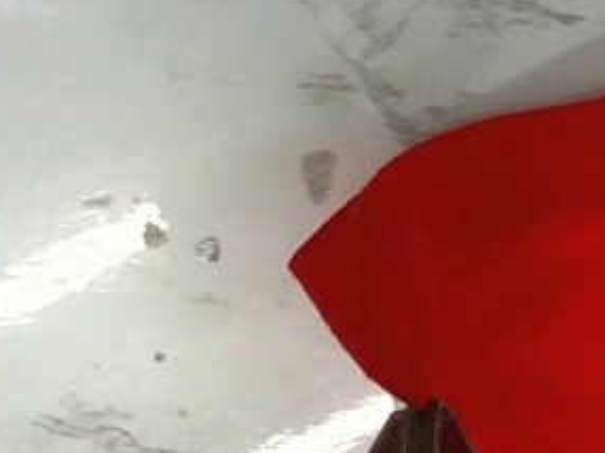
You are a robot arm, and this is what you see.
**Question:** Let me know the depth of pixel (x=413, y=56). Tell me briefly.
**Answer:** Maybe 15.7 cm.

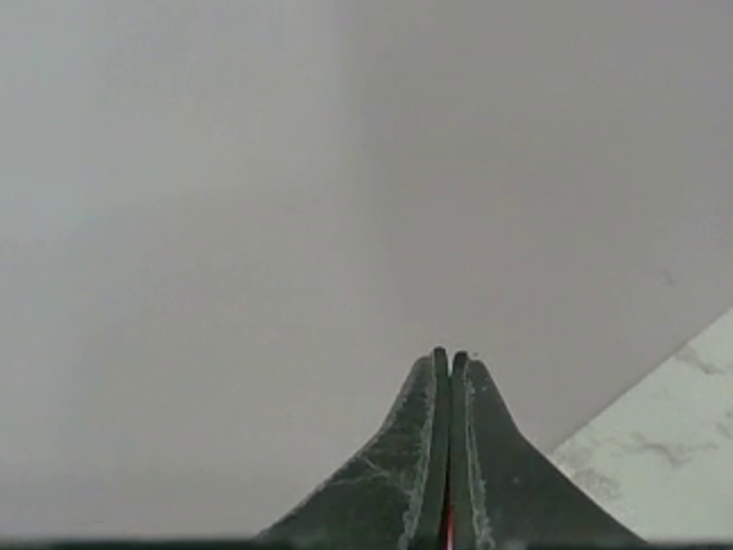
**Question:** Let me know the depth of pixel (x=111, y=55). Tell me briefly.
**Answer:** Maybe 68.2 cm.

